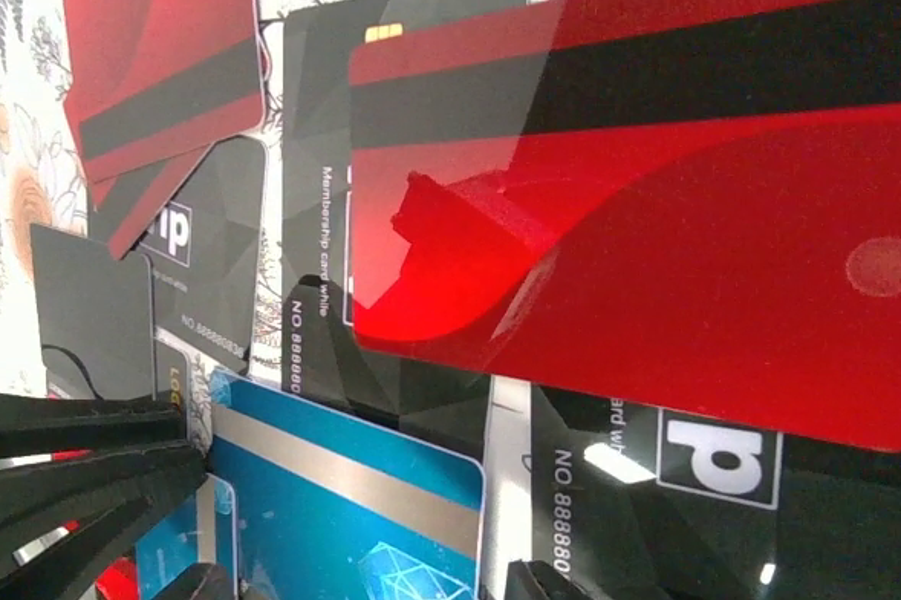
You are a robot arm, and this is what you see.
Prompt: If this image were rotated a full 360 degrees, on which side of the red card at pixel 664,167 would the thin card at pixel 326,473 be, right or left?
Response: Left

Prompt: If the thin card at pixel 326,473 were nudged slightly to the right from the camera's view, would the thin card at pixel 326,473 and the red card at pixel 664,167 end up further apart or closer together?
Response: Closer together

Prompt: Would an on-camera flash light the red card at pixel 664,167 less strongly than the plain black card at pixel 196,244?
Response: No

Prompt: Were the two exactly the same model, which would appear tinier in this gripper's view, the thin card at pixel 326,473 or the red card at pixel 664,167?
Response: The thin card

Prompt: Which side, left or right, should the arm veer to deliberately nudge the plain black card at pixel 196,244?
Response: Left

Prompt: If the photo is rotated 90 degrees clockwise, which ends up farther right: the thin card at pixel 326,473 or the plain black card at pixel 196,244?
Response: The plain black card

